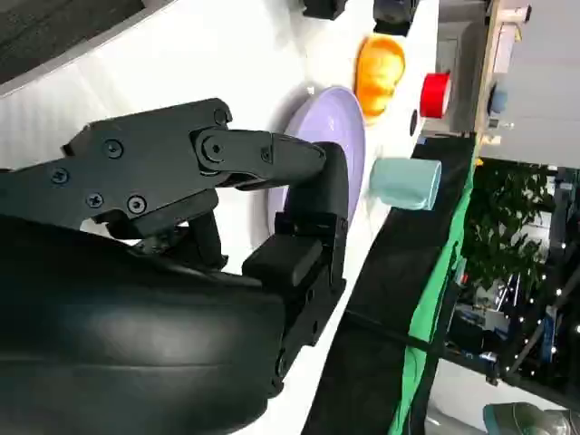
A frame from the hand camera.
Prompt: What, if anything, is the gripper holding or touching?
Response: The gripper's jaws are at a purple plate, although it is not clear whether they are gripping it.

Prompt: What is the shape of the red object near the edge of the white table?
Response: The red object is roughly cylindrical.

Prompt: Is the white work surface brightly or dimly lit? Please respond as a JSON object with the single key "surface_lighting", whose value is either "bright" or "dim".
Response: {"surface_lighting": "bright"}

Prompt: the mug seen at (x=403, y=182) vs point (x=338, y=78), which is further away
Response: The mug seen at (x=403, y=182)

